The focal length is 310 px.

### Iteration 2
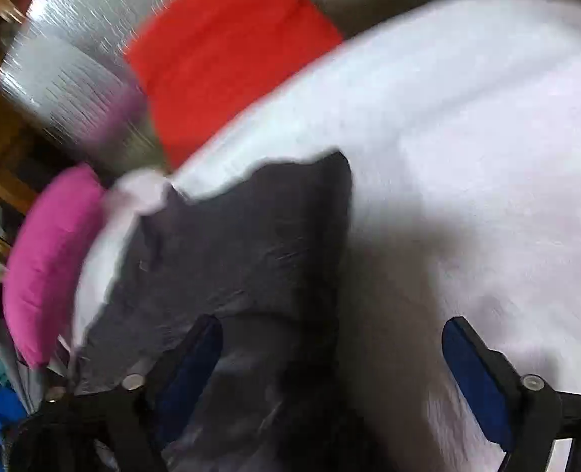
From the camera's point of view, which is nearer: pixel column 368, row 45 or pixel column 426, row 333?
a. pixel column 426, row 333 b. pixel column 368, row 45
a. pixel column 426, row 333

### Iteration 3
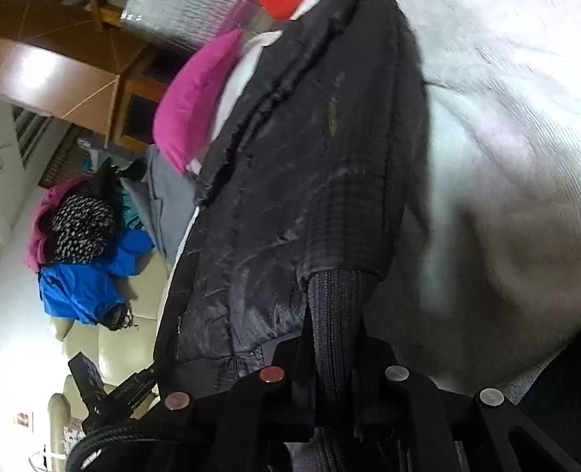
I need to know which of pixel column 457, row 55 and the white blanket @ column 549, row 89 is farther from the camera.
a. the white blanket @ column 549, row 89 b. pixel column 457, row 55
b. pixel column 457, row 55
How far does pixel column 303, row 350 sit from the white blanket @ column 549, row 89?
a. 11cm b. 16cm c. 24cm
b. 16cm

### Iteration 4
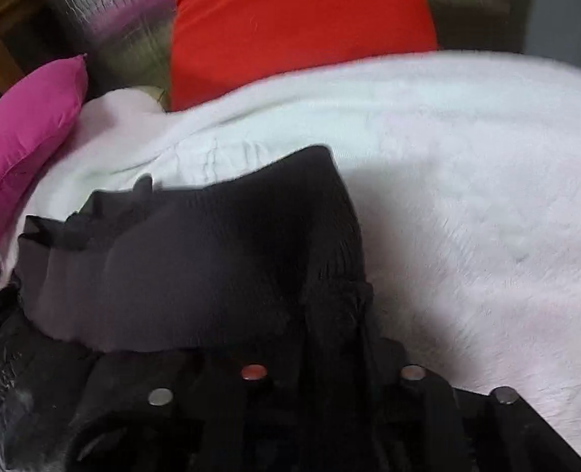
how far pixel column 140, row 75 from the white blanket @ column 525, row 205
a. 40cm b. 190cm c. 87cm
c. 87cm
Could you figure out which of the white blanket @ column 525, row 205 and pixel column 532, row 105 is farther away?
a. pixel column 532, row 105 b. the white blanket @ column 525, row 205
a. pixel column 532, row 105
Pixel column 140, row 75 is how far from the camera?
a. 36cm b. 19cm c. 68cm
c. 68cm

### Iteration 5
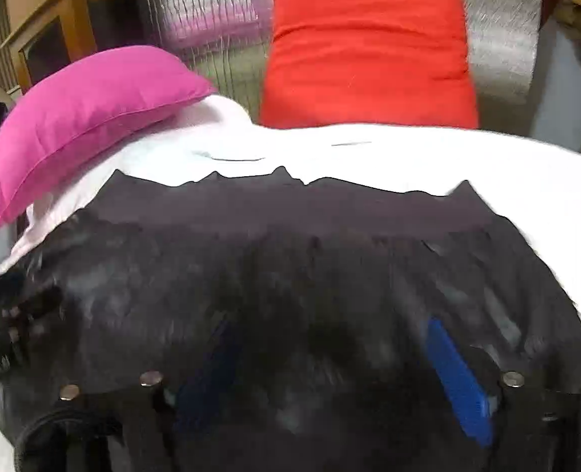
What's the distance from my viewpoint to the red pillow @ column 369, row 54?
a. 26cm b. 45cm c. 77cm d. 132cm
b. 45cm
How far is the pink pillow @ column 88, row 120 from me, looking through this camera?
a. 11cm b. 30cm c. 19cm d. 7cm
b. 30cm
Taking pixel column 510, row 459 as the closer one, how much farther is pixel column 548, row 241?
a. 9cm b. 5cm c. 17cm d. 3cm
c. 17cm
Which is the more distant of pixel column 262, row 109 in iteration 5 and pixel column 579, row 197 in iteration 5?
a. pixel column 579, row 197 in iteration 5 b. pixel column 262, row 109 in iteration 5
b. pixel column 262, row 109 in iteration 5
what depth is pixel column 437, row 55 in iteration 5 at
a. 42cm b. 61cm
a. 42cm
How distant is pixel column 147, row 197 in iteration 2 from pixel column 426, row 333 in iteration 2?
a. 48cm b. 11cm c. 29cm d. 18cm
a. 48cm
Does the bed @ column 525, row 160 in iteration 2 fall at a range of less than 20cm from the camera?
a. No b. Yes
b. Yes
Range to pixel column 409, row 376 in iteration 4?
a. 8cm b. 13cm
a. 8cm
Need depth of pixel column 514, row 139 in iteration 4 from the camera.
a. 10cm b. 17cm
b. 17cm
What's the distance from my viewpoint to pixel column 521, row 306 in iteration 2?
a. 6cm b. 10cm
b. 10cm
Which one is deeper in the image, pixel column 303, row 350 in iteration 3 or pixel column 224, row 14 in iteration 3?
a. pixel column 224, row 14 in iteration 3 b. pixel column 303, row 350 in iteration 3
a. pixel column 224, row 14 in iteration 3
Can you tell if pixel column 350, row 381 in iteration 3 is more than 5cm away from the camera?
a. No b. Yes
b. Yes
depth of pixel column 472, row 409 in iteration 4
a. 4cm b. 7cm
b. 7cm
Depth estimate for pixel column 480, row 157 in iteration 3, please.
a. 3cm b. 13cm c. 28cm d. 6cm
b. 13cm
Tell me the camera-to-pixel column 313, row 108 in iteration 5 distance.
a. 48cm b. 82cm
a. 48cm
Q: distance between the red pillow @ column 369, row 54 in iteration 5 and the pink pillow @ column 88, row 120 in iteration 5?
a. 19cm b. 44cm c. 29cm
b. 44cm
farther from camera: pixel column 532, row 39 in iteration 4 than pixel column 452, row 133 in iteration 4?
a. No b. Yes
b. Yes
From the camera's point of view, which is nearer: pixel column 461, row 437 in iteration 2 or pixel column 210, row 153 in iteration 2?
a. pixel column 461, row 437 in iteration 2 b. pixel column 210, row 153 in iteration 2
a. pixel column 461, row 437 in iteration 2
